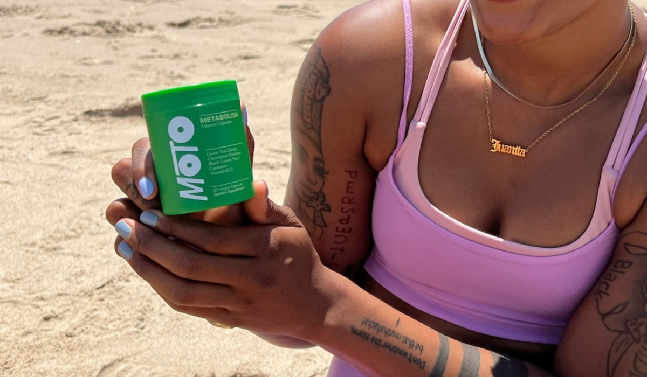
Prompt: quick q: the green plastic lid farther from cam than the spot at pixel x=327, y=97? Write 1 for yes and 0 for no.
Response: 0

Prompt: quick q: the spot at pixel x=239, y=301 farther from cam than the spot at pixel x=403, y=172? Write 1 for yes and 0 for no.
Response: 0

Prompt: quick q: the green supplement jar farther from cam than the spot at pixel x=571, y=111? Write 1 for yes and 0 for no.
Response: 0

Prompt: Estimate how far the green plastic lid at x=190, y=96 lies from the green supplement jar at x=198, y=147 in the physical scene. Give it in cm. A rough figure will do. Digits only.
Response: 4

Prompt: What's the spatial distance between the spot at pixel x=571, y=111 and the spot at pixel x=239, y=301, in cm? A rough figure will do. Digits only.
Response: 38

